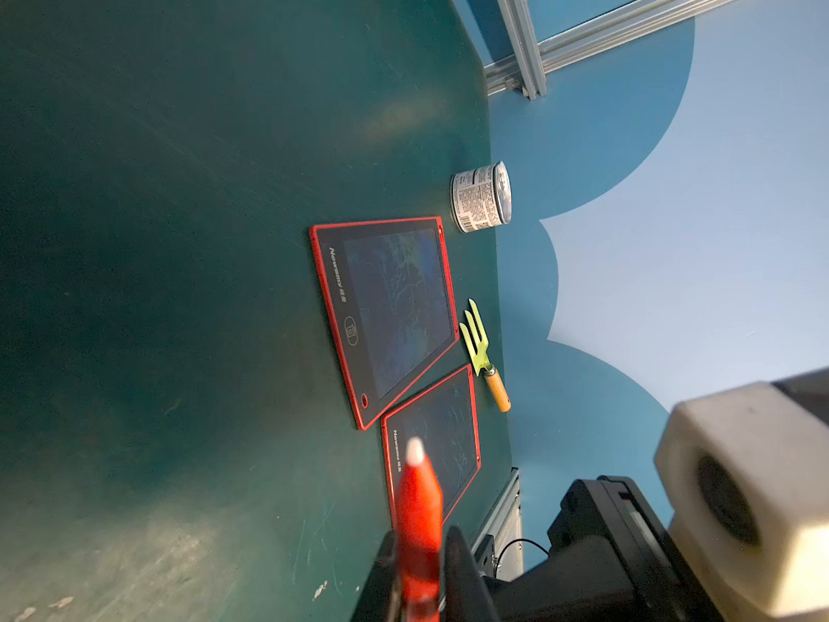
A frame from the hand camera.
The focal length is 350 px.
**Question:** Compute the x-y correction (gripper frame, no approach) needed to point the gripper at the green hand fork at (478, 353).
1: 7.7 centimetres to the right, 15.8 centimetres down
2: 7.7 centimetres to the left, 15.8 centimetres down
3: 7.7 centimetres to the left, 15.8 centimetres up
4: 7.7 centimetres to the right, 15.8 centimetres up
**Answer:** 1

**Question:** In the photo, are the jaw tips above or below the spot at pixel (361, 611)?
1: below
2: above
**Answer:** 2

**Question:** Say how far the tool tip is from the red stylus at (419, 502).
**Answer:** 2.2 centimetres.

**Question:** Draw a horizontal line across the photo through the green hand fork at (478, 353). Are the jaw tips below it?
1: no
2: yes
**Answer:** 2

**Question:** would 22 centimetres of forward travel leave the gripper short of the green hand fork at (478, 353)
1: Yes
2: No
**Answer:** 1

